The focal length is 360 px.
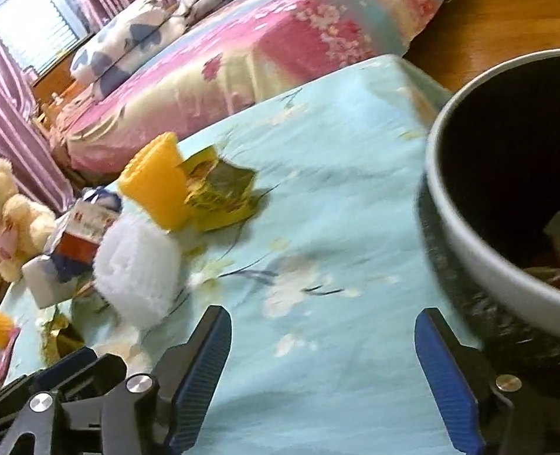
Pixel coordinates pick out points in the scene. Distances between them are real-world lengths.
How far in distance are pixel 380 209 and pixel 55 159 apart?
249.2cm

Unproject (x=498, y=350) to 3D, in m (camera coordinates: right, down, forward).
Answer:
(0.083, 0.049, 0.116)

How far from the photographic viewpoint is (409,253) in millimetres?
169

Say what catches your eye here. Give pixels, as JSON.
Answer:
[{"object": "bear", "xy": [7, 216]}]

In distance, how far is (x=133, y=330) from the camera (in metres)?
0.252

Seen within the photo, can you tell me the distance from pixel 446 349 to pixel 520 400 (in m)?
0.027

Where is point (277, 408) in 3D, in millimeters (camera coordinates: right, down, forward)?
(-3, 84, 153)

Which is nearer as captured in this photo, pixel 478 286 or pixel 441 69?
pixel 478 286

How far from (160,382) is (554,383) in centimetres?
13.6

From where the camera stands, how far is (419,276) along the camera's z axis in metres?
0.159

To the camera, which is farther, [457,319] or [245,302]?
[245,302]

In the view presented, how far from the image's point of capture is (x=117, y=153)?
1217 millimetres

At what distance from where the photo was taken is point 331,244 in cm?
20.2

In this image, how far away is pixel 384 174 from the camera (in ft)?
0.694

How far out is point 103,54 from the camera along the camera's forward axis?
1429 mm

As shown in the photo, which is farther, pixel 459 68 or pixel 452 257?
pixel 459 68

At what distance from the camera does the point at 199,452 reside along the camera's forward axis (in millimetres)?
157

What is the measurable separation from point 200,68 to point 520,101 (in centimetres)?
70.3
